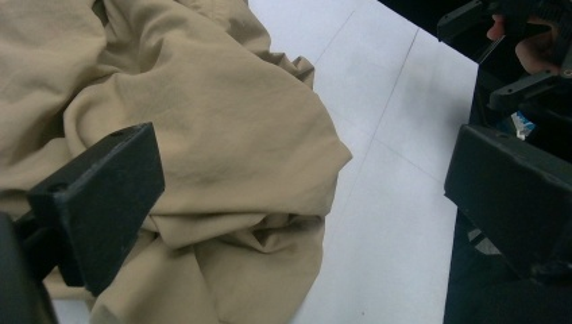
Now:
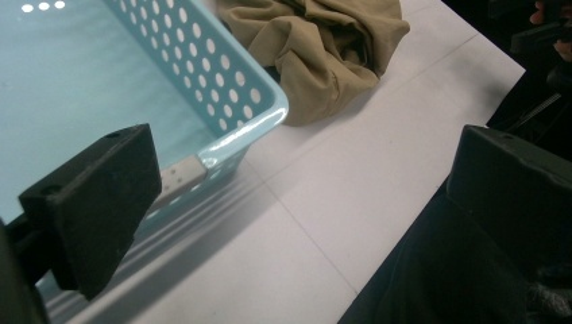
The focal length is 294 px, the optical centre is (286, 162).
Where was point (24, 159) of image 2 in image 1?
out of view
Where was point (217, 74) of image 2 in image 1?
out of view
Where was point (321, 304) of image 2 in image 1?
out of view
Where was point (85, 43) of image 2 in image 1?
out of view
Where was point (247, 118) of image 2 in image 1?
out of view
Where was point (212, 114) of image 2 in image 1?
out of view
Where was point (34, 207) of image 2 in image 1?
on the gripper
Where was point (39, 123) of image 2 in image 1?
out of view
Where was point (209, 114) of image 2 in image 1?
out of view
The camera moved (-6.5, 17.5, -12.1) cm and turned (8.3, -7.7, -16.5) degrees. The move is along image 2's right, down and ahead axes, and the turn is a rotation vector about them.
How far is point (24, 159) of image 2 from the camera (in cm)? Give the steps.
Match in image 1: out of view, so can't triangulate
Depth ≈ 17.9 cm
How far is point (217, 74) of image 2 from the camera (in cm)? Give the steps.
Match in image 1: out of view, so can't triangulate
Depth ≈ 19.4 cm
